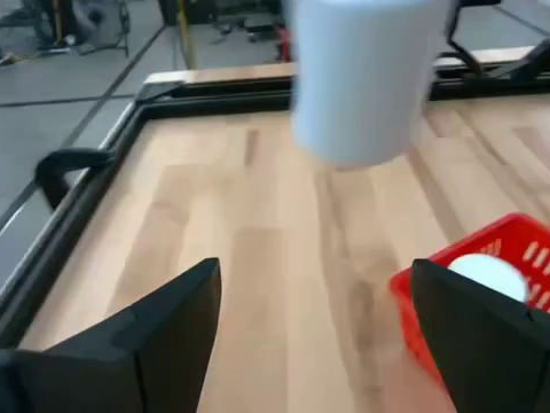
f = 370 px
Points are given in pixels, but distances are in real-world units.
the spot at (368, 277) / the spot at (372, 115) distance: 0.20 metres
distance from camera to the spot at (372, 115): 0.09 metres
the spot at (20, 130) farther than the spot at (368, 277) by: 2.12 metres
